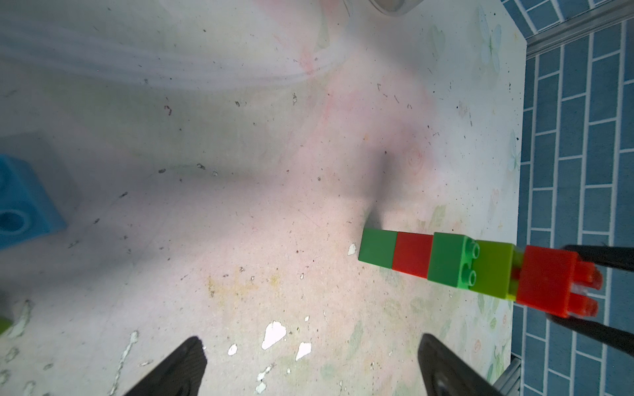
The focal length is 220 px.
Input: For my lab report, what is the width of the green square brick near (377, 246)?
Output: 3.4 centimetres
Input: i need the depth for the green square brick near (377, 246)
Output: 20.5 centimetres
